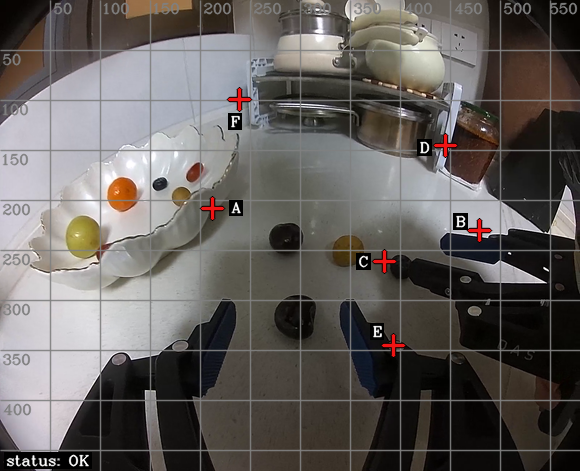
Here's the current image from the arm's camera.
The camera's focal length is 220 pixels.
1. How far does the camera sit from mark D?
265 mm
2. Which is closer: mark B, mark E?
Mark E
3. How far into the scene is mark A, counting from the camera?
188 mm
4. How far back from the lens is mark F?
441 mm
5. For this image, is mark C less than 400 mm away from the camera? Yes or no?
Yes
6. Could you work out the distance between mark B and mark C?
175 mm
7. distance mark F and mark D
449 mm
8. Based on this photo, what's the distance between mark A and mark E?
173 mm
